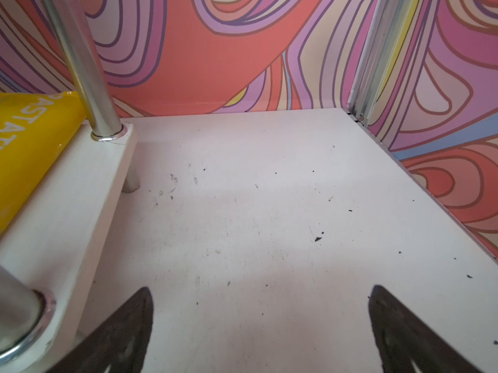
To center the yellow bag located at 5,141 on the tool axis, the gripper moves 0.178 metres to the left and 0.030 metres up.
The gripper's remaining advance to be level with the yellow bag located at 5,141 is 0.095 metres.
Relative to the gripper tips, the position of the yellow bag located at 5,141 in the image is higher.
